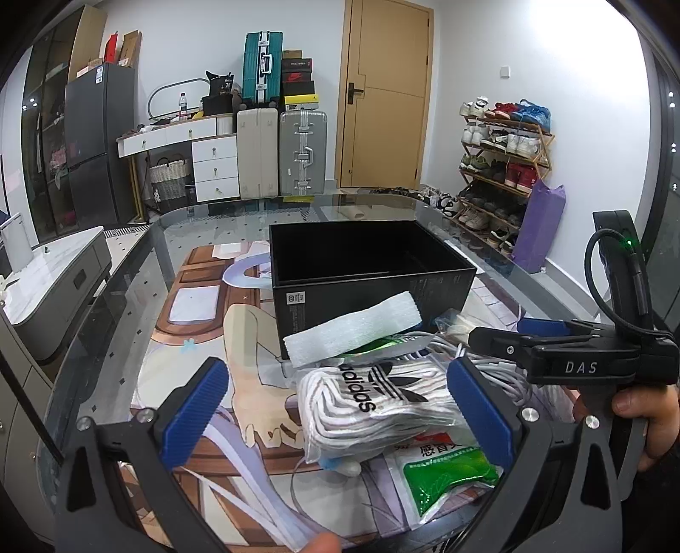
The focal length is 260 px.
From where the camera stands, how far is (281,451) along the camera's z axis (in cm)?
14.3

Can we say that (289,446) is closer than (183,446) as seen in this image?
No

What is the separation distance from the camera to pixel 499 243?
1471mm

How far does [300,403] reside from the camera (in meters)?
0.12

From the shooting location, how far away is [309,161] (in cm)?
175.5

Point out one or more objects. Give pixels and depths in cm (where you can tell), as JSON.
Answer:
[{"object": "glass table", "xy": [128, 272]}, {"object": "open black box", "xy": [370, 272]}, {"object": "sock pack", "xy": [374, 409], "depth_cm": 11.2}]

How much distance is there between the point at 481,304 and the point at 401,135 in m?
2.52

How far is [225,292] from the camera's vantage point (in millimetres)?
281

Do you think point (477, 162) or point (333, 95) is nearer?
point (477, 162)

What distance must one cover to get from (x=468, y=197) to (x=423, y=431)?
1906mm

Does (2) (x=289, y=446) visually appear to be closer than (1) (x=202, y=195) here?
Yes

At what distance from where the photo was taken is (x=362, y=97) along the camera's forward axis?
1.96m

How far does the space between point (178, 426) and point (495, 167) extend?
192.0 cm

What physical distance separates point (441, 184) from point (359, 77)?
1.31m

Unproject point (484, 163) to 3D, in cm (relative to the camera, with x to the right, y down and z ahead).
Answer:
(101.4, -83.1, 148.4)

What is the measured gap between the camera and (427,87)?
6.521 ft

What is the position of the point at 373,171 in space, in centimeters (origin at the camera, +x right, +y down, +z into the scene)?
(34.3, -111.7, 243.2)

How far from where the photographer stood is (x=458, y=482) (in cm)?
11.1
